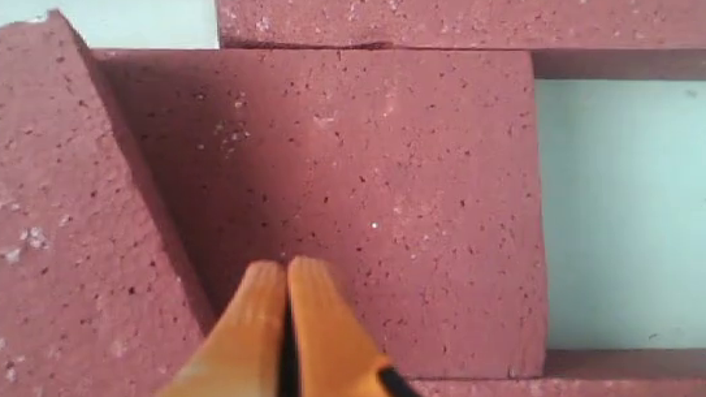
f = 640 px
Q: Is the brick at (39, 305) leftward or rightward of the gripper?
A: Hmm, left.
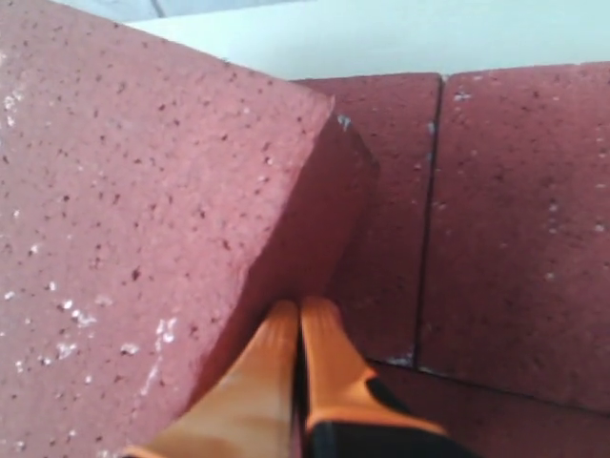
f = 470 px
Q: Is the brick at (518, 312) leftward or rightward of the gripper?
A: Hmm, right.
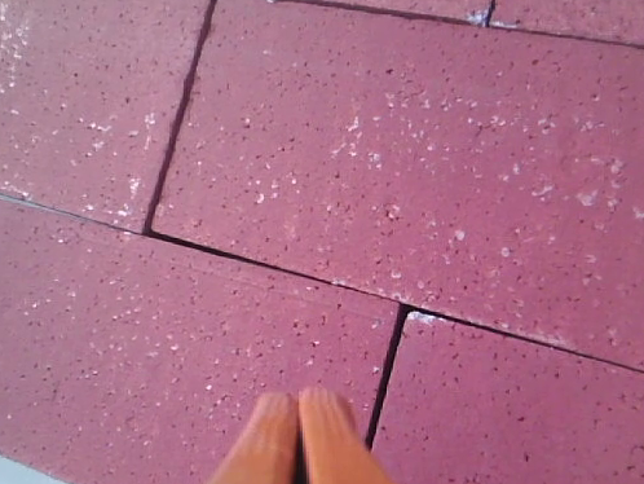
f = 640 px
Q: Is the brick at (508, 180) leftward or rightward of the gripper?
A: Hmm, right.
